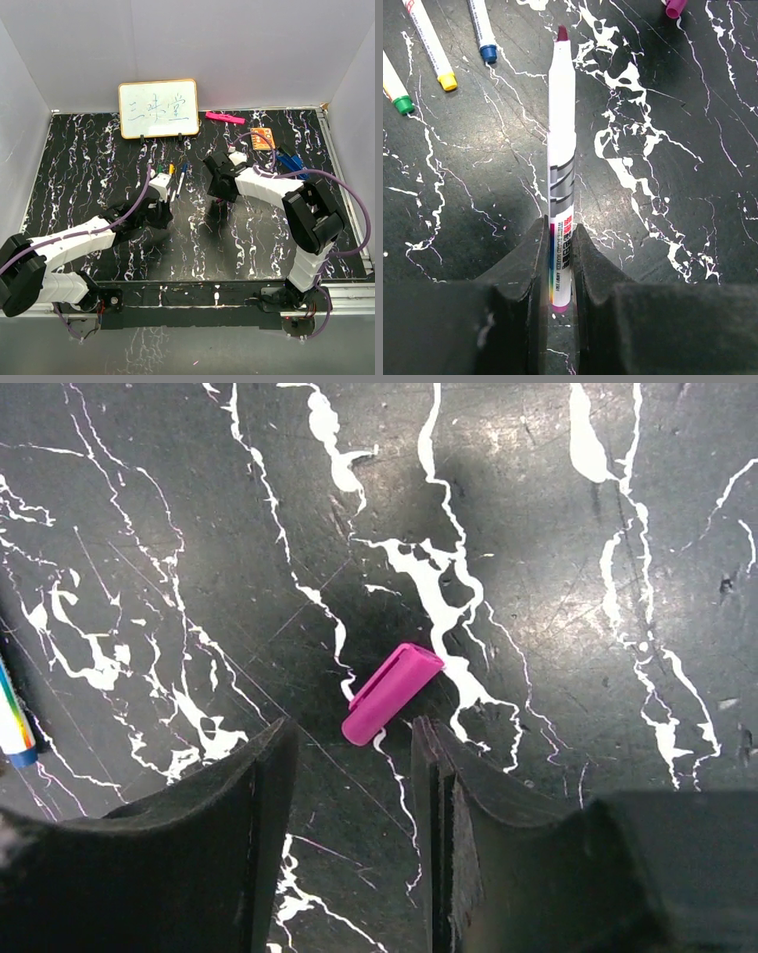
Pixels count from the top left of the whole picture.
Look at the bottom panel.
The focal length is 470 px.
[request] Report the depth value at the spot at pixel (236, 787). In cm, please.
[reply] 9 cm.
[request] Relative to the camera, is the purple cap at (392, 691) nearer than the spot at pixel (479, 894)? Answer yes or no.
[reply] No.
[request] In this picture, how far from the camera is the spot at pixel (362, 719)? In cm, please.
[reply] 16 cm.
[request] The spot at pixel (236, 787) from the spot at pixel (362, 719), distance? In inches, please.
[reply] 3 in.
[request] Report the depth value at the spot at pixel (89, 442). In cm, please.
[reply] 15 cm.
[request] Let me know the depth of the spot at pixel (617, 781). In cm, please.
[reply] 16 cm.
